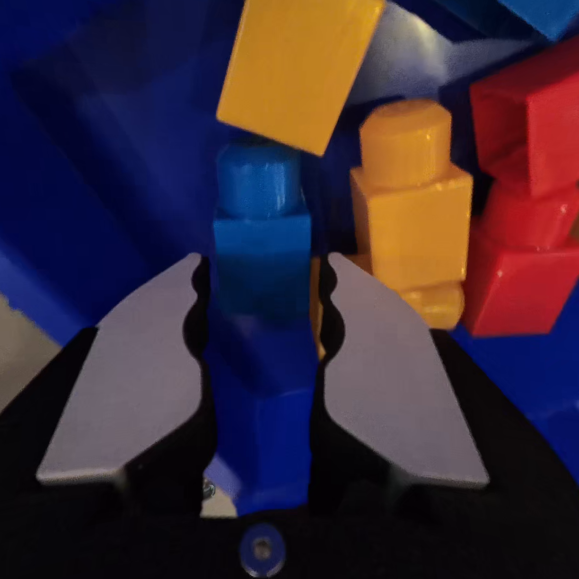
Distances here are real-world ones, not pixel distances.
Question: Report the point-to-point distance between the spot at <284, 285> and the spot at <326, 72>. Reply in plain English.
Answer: About 6.6 centimeters.

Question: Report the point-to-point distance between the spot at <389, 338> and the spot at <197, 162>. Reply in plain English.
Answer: About 9.5 centimeters.

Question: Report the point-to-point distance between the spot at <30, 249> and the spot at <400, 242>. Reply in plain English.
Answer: About 11.4 centimeters.

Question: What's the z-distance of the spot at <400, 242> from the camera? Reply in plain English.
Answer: 12.7 centimeters or so.

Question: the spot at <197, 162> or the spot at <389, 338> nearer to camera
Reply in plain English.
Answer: It looks like the spot at <389, 338> is nearer.

